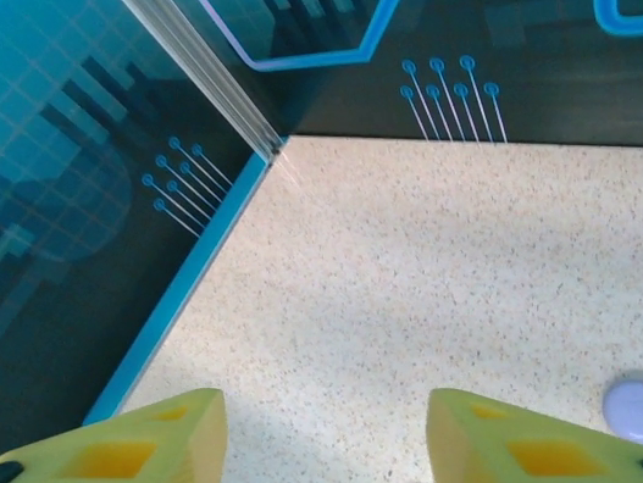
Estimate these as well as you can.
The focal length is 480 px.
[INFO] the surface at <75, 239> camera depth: 0.655 m.
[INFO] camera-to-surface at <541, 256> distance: 0.494 m.
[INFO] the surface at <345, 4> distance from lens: 0.529 m.
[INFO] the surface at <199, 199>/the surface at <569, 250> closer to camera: The surface at <569, 250>.
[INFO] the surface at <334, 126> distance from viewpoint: 0.748 m.
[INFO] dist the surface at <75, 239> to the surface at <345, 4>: 0.470 m.
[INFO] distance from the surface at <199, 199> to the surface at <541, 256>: 0.535 m.
